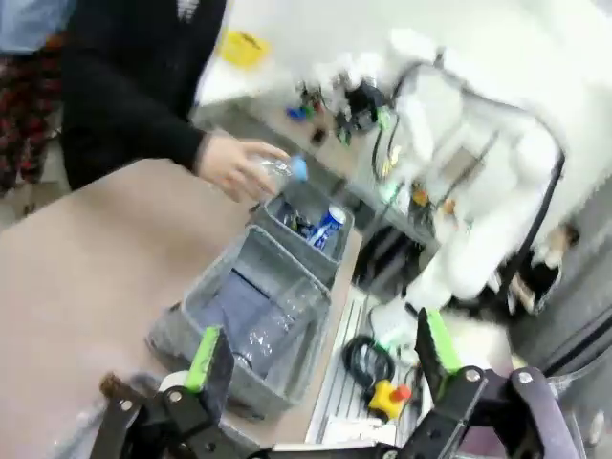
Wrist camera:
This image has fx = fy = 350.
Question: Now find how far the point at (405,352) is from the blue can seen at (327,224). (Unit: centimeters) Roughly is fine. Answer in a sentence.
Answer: The blue can seen at (327,224) and the point at (405,352) sit about 46 centimeters from each other.

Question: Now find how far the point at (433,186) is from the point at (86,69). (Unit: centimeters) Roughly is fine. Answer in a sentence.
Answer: The point at (86,69) and the point at (433,186) sit about 241 centimeters from each other.

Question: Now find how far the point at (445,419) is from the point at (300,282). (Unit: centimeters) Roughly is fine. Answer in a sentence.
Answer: The point at (300,282) and the point at (445,419) sit about 58 centimeters from each other.

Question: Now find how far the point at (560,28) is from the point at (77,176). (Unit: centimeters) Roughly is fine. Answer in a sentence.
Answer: The point at (77,176) and the point at (560,28) sit about 339 centimeters from each other.

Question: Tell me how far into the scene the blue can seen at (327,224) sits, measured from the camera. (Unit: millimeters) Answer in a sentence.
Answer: Looking through the camera, the blue can seen at (327,224) is about 858 millimeters away.

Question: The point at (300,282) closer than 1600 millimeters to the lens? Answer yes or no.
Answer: yes

